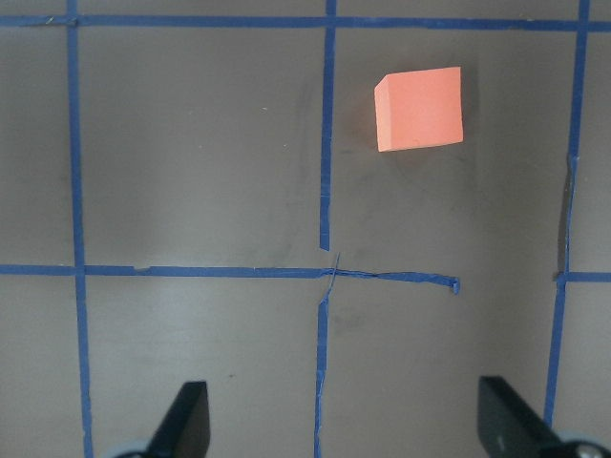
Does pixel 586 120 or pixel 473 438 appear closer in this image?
pixel 586 120

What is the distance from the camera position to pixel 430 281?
443 millimetres

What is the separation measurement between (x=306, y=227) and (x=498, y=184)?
0.191 meters

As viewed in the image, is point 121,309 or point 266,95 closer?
point 266,95

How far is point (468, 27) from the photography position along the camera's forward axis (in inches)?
16.25

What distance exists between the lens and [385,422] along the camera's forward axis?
46.2 cm

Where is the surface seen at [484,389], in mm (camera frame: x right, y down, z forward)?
(57, 51, 141)

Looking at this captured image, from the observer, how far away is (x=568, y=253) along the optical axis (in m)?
0.439

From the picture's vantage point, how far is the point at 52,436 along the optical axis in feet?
1.530

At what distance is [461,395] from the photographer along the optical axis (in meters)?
0.458

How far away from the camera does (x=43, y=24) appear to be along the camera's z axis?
41.3 centimetres

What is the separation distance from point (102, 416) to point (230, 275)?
0.205m

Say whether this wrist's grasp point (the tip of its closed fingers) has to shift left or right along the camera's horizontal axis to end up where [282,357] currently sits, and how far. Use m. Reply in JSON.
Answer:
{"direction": "left", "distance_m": 0.037}

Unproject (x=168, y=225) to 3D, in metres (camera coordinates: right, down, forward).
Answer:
(-0.136, -0.005, 0.437)

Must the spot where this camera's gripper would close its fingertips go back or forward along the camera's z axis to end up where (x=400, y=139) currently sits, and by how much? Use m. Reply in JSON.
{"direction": "forward", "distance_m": 0.207}

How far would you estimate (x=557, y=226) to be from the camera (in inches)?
17.15

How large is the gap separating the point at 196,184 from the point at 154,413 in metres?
0.244

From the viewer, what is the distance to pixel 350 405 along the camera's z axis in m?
0.460

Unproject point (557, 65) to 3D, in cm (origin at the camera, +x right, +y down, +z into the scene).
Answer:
(23.6, -15.6, 41.6)

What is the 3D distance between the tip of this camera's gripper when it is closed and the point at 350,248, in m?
0.284

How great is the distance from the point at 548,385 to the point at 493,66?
32.7 cm

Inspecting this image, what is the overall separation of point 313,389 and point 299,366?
2.9 centimetres

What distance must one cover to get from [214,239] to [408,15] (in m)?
0.281

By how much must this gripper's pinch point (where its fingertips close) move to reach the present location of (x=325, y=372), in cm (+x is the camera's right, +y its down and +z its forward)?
(0.7, 8.8, 29.5)
